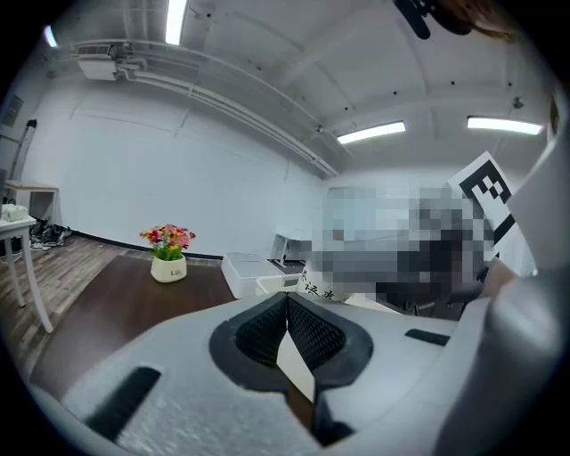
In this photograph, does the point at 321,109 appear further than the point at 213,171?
Yes

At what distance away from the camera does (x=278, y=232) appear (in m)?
3.229

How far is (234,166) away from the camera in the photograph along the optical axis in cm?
243.5

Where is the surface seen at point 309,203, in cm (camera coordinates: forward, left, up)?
(367.5, -69.8, 65.1)

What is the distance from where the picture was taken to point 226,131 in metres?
2.217

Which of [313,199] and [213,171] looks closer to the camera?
[213,171]

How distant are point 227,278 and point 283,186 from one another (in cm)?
290.0

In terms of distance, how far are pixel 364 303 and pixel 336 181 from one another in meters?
3.838

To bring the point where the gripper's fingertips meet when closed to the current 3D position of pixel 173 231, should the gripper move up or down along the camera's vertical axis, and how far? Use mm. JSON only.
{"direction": "up", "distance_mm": 39}

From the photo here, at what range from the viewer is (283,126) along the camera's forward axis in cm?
265.8

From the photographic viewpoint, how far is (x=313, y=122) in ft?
8.764

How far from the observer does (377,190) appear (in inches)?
104.47

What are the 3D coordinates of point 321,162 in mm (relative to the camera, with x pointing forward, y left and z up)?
(3024, -913, 1568)

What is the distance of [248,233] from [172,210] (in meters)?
1.515

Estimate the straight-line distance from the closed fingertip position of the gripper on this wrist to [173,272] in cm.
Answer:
46.1

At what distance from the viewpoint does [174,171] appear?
1828mm

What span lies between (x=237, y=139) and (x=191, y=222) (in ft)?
6.090

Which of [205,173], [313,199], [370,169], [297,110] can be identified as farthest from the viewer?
[313,199]

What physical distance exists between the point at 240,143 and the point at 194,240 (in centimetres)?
209.1

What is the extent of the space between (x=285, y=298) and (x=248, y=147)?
3.071 metres

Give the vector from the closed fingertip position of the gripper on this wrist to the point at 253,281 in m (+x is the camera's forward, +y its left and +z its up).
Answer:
(0.308, 0.110, -0.129)

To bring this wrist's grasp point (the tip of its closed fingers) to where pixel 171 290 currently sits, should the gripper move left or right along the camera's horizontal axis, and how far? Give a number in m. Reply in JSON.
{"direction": "left", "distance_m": 0.358}

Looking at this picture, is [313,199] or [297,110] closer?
[297,110]

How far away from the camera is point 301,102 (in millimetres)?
2382

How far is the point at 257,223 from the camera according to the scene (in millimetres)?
2887

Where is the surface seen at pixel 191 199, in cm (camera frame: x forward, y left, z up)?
(207.5, 165.2, 47.6)

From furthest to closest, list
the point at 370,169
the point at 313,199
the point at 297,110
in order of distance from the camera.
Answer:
the point at 313,199
the point at 370,169
the point at 297,110
